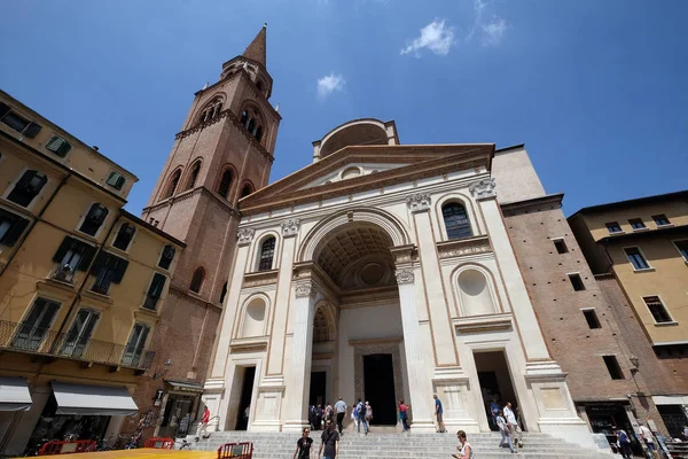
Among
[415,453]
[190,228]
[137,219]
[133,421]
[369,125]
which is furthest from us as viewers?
[369,125]

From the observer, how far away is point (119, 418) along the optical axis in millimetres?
13578

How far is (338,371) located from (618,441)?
1208 cm

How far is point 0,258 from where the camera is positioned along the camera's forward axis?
37.7ft

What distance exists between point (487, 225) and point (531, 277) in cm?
509

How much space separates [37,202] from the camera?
42.8ft

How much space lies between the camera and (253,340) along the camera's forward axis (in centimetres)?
1520

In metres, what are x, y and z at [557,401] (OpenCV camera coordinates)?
(6.96, 5.58, 10.24)

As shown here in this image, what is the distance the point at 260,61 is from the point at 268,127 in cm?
898

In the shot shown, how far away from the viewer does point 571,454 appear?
8477 millimetres

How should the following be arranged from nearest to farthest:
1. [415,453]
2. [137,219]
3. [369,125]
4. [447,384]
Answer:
[415,453] → [447,384] → [137,219] → [369,125]

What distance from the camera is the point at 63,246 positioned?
44.0ft

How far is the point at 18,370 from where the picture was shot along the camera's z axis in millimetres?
11297

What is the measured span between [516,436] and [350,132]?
2059 centimetres

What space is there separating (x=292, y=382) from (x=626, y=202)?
21.3m

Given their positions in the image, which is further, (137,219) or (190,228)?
(190,228)

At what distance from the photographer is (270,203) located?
19.6m

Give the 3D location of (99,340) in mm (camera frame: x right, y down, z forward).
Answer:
(-10549, 4768, 13555)

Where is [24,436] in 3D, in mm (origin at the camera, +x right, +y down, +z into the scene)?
(-11183, 7248, 11016)

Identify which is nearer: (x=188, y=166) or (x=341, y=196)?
(x=341, y=196)

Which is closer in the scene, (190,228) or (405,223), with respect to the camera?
(405,223)

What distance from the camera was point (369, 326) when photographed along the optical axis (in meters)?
18.0

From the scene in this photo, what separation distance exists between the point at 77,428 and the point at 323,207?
47.1 feet
